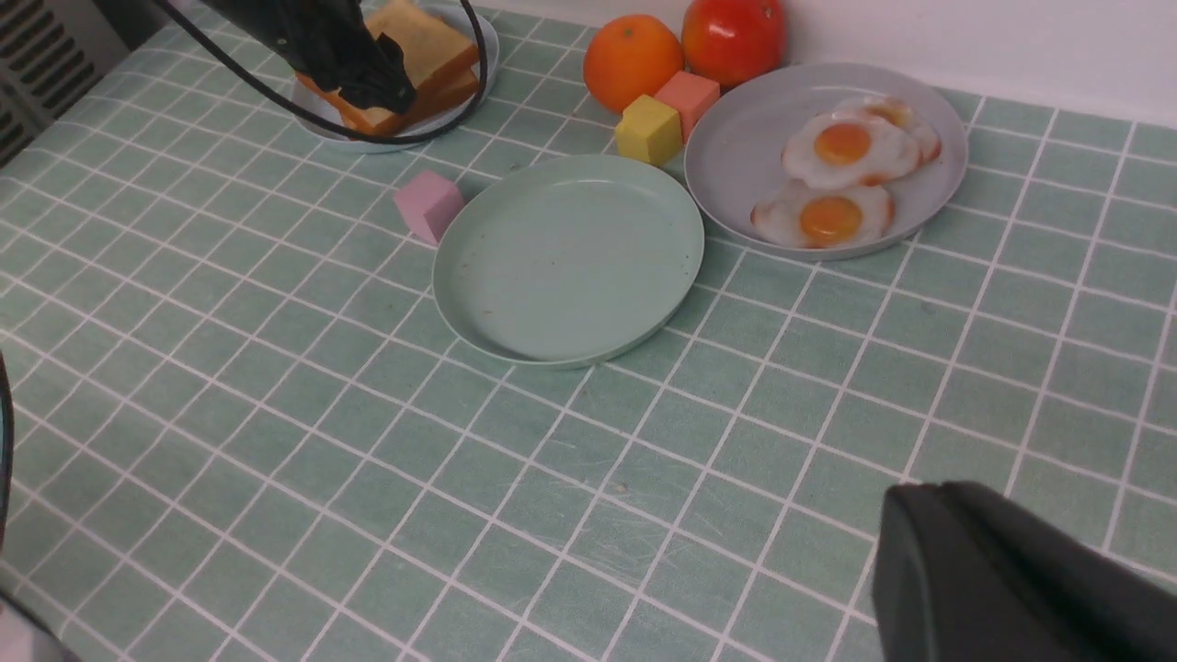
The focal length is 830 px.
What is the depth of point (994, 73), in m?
0.600
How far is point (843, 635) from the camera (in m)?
0.411
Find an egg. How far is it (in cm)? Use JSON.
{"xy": [806, 217], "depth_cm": 56.5}
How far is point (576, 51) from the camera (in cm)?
75.7
